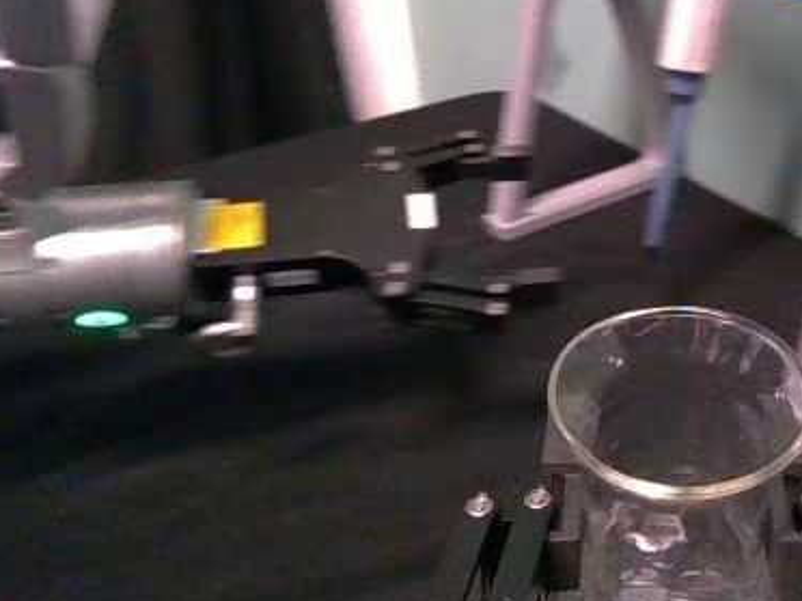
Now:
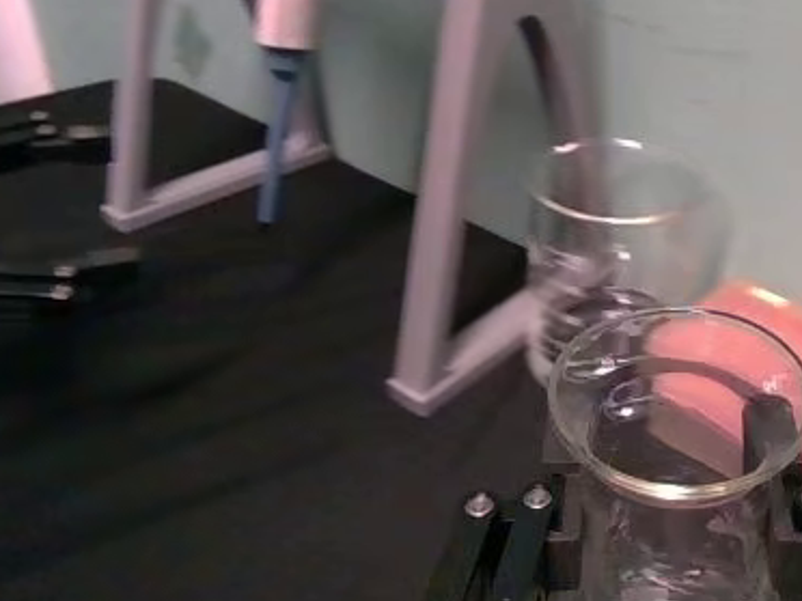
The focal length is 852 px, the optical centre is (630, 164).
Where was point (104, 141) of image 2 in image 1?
[525, 160]
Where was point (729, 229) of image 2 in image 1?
out of view
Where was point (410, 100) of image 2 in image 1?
[776, 123]
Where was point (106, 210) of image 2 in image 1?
[487, 218]
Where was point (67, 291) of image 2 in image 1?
[502, 308]
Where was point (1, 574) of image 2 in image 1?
[434, 566]
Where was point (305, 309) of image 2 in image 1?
hidden
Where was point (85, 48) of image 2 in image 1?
[453, 64]
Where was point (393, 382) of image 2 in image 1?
hidden
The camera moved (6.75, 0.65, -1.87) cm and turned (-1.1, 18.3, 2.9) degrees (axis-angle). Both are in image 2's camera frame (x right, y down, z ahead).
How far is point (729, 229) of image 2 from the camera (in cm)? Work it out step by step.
Same point in image 1: out of view, so can't triangulate
Estimated depth ~ 47.4 cm
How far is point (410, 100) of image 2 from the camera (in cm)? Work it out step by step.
Same point in image 1: (776, 123)
Lens distortion: small
With the camera's turn undone = (776, 123) rotated by (1.1, -18.3, -2.9) degrees = (499, 106)
Parallax in x = 499 - 410 = 89 px
Pixels from centre = 499 - 630 = -131 px
Depth = (focal length * move right - pixels from centre * move ahead) / parallax = (852 * 6.75 - (-131) * (-1.87)) / 89 = (5751 - 244.97) / 89 = 5506.03 / 89 = 61.9 cm
